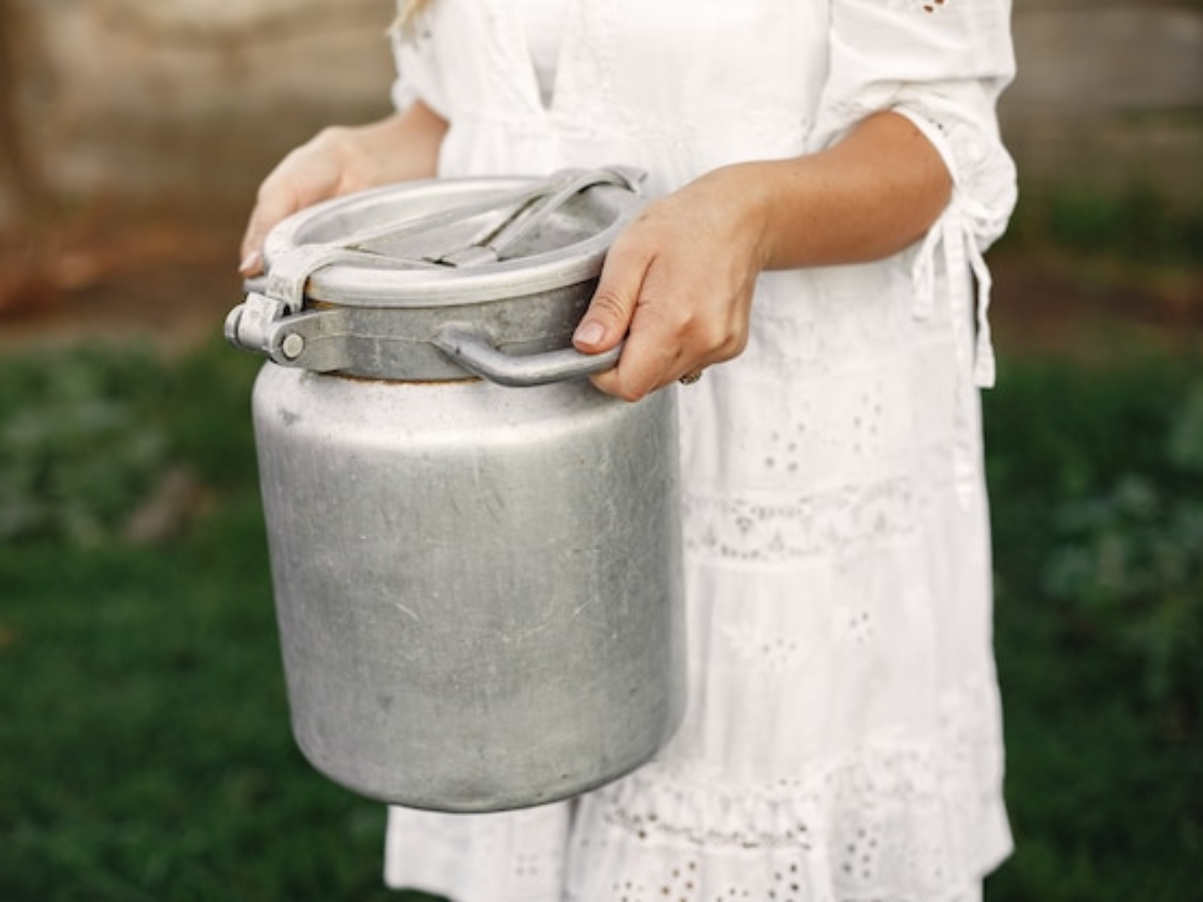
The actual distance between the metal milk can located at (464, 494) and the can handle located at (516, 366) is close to 0.3 ft.
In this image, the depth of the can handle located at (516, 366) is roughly 4.3 ft.
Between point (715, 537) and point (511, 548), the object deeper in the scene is point (715, 537).
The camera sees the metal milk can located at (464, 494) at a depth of 4.4 ft.
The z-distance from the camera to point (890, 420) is 5.3 ft.
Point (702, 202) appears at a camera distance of 4.6 ft.
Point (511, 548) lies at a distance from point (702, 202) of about 0.7 ft.
